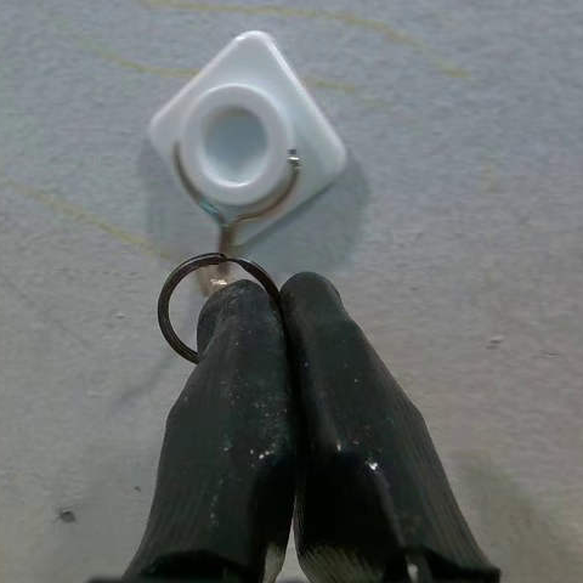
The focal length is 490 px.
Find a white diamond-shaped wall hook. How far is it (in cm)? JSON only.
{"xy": [226, 134], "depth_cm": 12.0}
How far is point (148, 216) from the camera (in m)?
0.141
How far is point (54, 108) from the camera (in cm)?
14.2
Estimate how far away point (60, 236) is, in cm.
15.4
